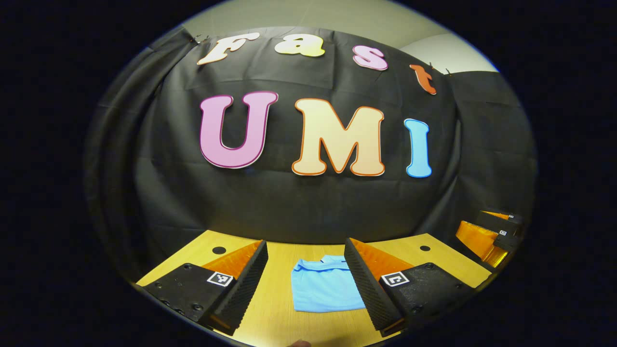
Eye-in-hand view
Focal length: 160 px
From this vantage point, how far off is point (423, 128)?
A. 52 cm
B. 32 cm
A
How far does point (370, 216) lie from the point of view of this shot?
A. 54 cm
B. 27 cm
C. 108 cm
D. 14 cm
A
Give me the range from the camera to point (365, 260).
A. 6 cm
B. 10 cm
B
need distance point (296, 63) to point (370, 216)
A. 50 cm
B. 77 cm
B
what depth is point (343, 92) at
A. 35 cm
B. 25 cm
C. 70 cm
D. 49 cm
D
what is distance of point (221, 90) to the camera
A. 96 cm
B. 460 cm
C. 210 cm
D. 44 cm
D
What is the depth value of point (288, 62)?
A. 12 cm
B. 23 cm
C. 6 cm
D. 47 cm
D
